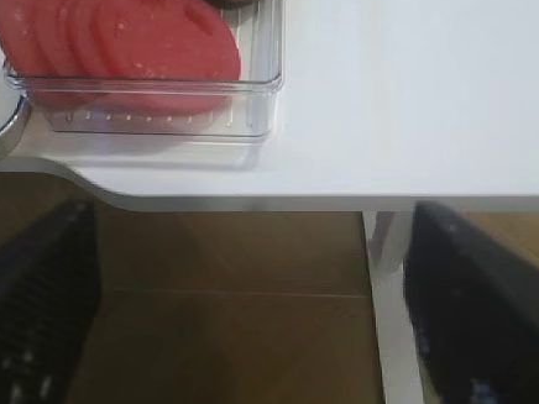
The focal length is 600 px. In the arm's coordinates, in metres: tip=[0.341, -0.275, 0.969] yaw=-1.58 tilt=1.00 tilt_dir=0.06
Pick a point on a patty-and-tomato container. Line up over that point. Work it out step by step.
Patty-and-tomato container: pixel (110, 105)
Where the gripper would land: (288, 398)
Offset right in the picture ≈ -0.082 m
Offset up in the picture ≈ 0.128 m
Picture right, in the arm's axes = (cos(yaw), sin(yaw)) = (cos(-1.58), sin(-1.58)) = (-0.009, -1.000)
Picture up, in the arm's axes = (-sin(yaw), cos(yaw)) = (1.000, -0.009)
Move = offset right · picture right + offset up · picture up = -0.082 · (-0.009, -1.000) + 0.128 · (1.000, -0.009) = (0.129, 0.081) m
Target = tip + move = (0.341, -0.275) + (0.129, 0.081) = (0.470, -0.194) m
Length of the move = √(0.129² + 0.081²) = 0.152 m
Lined up before the move (within 0.02 m)? 0.152 ≥ 0.02, so no
